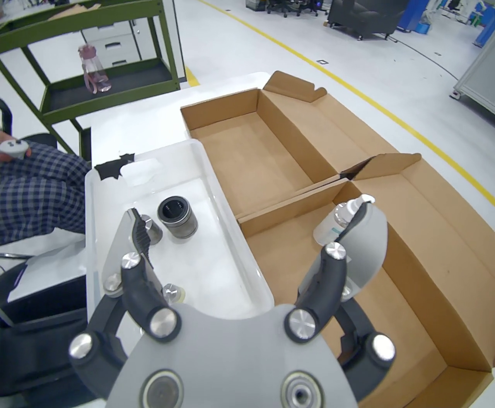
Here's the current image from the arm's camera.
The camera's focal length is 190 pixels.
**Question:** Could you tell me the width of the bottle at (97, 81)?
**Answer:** roughly 0.093 meters

